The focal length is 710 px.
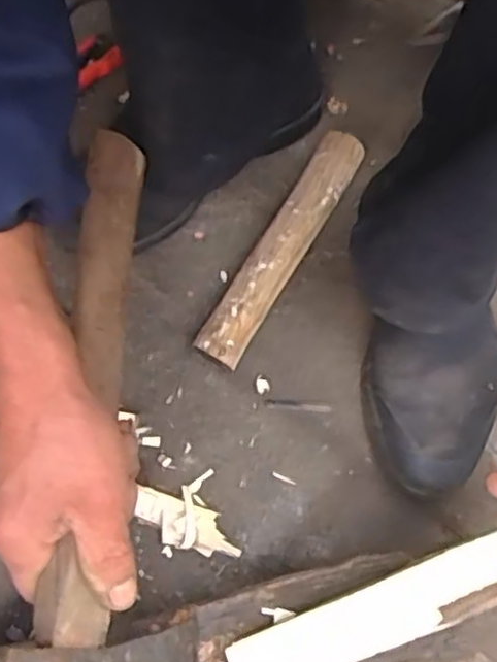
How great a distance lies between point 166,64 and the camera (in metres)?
0.40

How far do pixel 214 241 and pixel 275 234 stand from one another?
0.208 feet

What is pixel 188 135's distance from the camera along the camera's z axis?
0.47 metres

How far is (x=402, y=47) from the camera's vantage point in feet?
2.23

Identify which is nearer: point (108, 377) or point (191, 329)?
point (108, 377)

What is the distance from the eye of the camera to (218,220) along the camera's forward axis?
605 millimetres

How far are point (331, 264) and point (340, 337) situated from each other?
0.221 feet

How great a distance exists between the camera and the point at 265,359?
553 millimetres

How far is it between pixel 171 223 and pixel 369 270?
0.662 ft

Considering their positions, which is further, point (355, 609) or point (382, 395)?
point (382, 395)

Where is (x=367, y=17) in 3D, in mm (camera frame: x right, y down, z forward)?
(113, -298, 698)

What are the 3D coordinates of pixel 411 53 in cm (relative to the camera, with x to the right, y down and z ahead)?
(15.0, -25.6, 67.7)

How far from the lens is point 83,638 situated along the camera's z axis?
13.28 inches

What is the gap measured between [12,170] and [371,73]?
0.45 metres

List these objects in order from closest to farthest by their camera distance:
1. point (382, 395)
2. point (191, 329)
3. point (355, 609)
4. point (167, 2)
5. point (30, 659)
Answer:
point (30, 659) < point (167, 2) < point (355, 609) < point (382, 395) < point (191, 329)

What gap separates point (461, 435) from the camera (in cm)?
49.6

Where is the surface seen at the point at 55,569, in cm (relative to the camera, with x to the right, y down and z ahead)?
(-9.6, 11.9, 34.1)

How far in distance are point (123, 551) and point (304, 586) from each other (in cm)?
13.8

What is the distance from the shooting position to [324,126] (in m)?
0.65

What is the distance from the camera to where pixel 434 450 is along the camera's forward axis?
490 millimetres

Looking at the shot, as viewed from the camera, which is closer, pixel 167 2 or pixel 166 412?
pixel 167 2

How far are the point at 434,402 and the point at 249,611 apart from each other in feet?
0.64

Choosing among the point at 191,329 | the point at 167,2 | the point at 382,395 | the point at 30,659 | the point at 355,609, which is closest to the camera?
the point at 30,659
